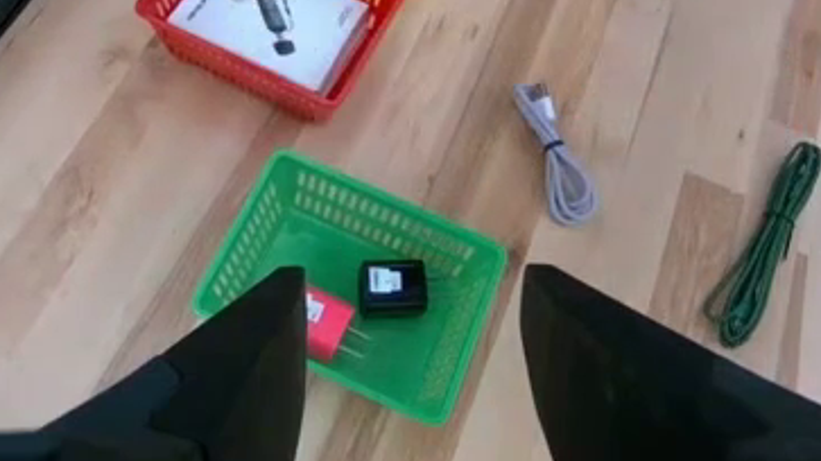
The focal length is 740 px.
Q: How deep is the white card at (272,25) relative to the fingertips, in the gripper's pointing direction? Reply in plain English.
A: The white card at (272,25) lies ahead of the gripper tips, along the gripper axis, by 41.4 centimetres.
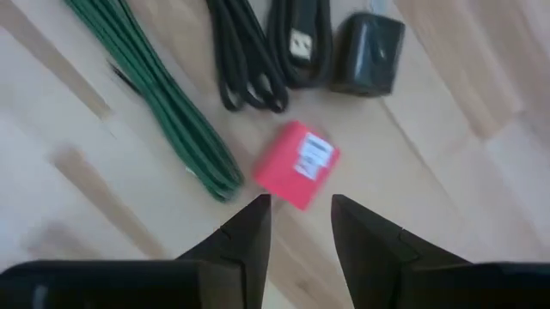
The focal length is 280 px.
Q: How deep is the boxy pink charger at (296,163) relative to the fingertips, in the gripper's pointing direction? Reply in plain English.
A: The boxy pink charger at (296,163) lies ahead of the gripper tips, along the gripper axis, by 3.5 centimetres.
